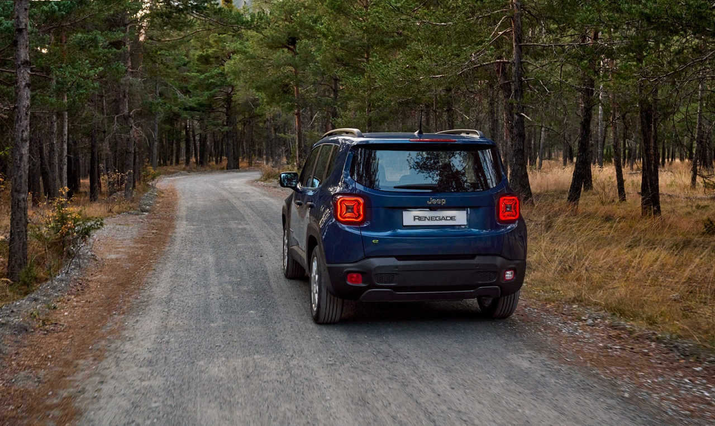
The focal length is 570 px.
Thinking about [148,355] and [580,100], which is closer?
[148,355]

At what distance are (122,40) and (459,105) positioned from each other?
1481 centimetres

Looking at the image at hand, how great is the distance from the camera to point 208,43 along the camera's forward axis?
2076 inches

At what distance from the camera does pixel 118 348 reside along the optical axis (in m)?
5.05

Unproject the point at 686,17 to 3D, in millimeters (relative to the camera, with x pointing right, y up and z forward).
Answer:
(4755, 2823, 8258)

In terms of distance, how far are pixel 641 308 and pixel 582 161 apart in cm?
1202

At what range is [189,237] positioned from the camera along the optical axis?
12984 millimetres

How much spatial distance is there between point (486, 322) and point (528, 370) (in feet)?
4.70

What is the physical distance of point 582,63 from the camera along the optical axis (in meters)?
11.4

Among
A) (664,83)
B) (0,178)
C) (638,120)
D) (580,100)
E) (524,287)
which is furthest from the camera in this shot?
(638,120)

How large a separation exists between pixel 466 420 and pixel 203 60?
53.9 m

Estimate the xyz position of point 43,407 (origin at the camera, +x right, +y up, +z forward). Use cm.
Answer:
(-207, -129, 377)

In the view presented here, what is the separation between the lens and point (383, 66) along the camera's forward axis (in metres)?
16.4

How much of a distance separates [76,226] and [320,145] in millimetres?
6809

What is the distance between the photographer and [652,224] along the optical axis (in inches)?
518

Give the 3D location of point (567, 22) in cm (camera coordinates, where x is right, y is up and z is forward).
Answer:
(509, 462, 1383)

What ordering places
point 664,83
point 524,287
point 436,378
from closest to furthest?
point 436,378 < point 524,287 < point 664,83

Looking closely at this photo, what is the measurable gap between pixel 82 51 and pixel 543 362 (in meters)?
17.6

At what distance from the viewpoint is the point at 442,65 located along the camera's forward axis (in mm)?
14266

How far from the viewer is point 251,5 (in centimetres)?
4228

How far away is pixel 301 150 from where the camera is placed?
34438mm

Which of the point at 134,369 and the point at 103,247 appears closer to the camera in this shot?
the point at 134,369

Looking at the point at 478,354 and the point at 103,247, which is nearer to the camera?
the point at 478,354
